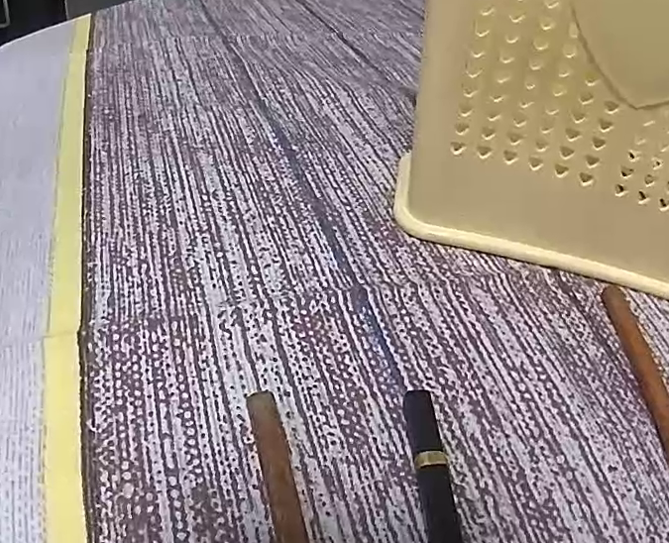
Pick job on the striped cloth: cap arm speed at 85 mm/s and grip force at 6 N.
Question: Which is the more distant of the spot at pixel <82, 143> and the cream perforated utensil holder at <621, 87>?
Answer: the spot at pixel <82, 143>

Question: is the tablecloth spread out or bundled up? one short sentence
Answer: The tablecloth is spread out over the table.

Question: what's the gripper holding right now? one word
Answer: Nothing

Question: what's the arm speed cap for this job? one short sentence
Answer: The arm speed is capped at 85 mm/s.

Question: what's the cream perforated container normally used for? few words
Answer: holding small items like utensils

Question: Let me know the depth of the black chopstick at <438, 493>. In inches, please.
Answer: 5.3 inches

